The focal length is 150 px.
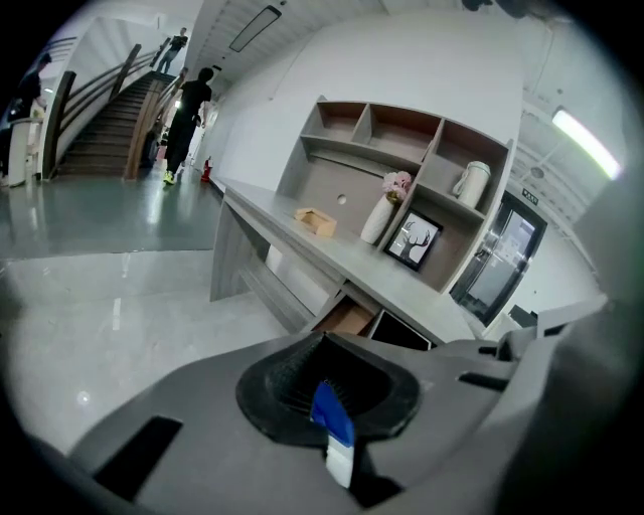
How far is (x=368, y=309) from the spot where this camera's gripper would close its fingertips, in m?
0.175

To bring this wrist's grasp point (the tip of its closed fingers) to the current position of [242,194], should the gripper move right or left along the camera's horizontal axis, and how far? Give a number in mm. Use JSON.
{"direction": "left", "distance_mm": 239}

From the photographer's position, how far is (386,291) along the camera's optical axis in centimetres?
23.0

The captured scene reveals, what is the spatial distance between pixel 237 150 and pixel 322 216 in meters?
1.913

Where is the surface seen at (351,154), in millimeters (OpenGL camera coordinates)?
(148, 487, -629)

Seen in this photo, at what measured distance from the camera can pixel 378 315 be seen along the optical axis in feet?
0.600

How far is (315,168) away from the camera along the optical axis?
779 millimetres

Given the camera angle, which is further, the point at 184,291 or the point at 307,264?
the point at 184,291

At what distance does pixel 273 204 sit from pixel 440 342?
512mm

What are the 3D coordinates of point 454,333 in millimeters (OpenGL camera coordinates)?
(232, -132, -195)

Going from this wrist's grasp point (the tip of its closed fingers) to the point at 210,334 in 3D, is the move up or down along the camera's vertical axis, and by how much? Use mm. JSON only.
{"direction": "down", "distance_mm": 349}

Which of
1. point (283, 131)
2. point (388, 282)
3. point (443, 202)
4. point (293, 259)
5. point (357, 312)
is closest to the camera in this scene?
point (388, 282)

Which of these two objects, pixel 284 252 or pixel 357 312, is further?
pixel 284 252

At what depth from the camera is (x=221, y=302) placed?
838 mm

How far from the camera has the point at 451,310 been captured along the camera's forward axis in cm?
30.4

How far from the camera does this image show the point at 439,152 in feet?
1.452

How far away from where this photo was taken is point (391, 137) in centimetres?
54.1

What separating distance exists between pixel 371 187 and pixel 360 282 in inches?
22.16

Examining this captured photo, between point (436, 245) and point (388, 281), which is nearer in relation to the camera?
point (388, 281)

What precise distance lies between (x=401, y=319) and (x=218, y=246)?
789 mm

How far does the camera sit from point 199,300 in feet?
2.491

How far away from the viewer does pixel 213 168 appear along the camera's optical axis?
2.029 metres

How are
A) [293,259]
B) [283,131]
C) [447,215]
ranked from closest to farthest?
[293,259] < [447,215] < [283,131]

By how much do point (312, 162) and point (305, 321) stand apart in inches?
33.65

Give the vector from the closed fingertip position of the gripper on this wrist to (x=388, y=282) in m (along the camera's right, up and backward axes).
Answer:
(0.124, 0.005, -0.164)

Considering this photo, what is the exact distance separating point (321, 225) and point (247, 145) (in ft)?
5.728

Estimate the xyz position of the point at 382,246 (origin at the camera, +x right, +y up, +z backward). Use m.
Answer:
(0.230, 0.038, -0.533)
